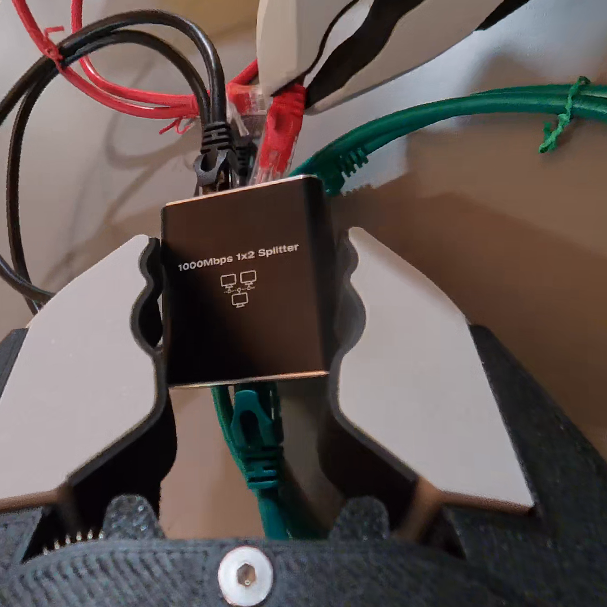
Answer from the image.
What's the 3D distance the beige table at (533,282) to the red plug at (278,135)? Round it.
Straight line: 9 cm.
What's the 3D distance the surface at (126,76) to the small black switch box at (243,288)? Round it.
Straight line: 23 cm.
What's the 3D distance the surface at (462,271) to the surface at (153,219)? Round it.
Straight line: 15 cm.
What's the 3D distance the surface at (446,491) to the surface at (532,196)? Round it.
Straight line: 12 cm.
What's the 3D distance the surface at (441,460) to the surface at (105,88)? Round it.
Straight line: 23 cm.
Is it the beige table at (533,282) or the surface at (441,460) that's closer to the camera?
The surface at (441,460) is closer.
